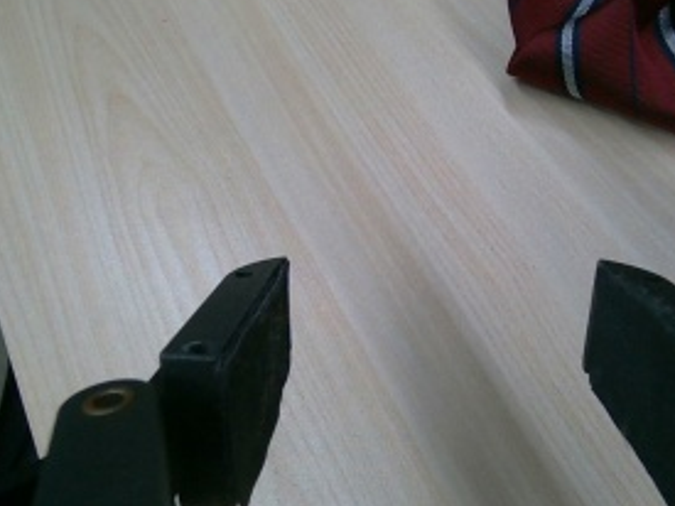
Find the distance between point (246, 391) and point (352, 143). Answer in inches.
4.9 inches

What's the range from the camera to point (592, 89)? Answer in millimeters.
160 millimeters

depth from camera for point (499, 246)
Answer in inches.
6.4 inches

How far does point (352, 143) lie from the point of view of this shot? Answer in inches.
7.4 inches

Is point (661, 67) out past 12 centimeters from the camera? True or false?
true

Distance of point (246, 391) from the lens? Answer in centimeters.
7.8 centimeters

